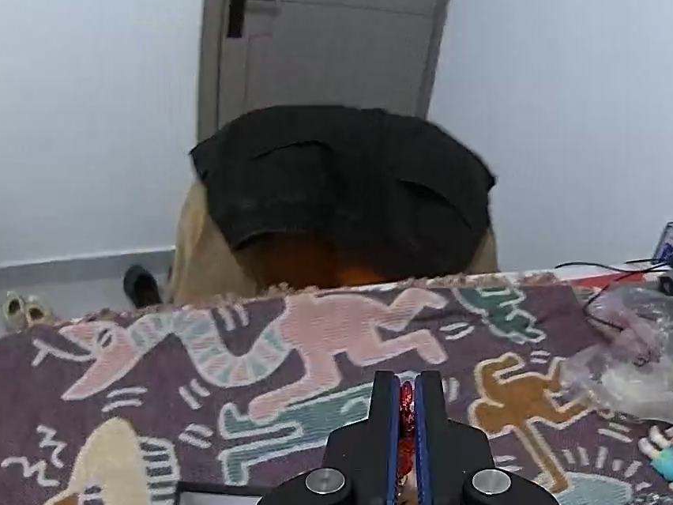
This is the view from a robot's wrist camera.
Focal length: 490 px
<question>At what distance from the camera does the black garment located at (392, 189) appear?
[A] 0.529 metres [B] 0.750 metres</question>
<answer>B</answer>
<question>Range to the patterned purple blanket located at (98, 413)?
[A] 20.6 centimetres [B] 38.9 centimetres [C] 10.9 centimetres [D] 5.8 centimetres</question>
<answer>B</answer>
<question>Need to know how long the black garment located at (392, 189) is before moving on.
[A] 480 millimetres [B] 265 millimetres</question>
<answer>A</answer>
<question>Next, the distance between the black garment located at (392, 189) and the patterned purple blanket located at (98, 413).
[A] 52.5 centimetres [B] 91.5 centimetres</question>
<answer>A</answer>
